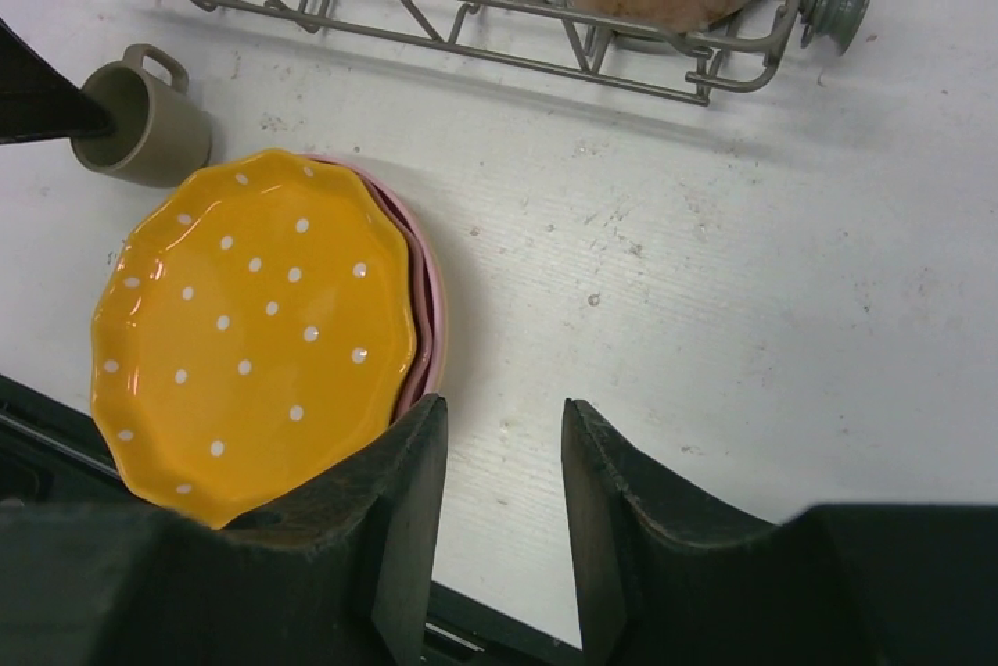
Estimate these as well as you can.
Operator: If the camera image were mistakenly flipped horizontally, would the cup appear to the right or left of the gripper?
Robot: right
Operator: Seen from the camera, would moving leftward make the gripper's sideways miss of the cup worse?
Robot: no
